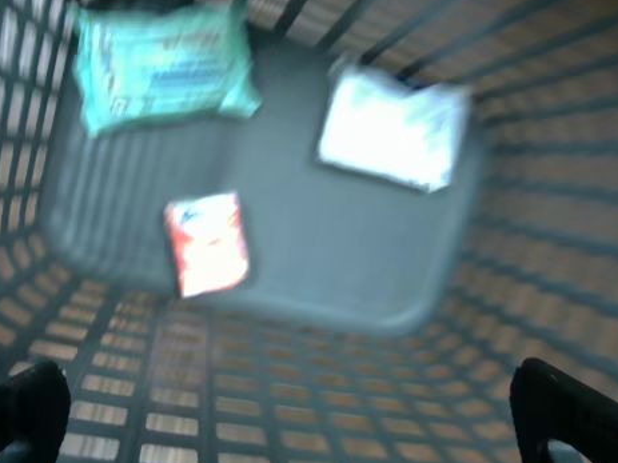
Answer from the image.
[INFO] depth of point 220,175: 0.348 m.
[INFO] depth of point 350,259: 0.382 m.
[INFO] depth of point 329,264: 0.379 m.
[INFO] depth of point 602,207: 0.292 m.
[INFO] depth of point 166,415: 0.220 m.
[INFO] depth of point 513,20: 0.268 m.
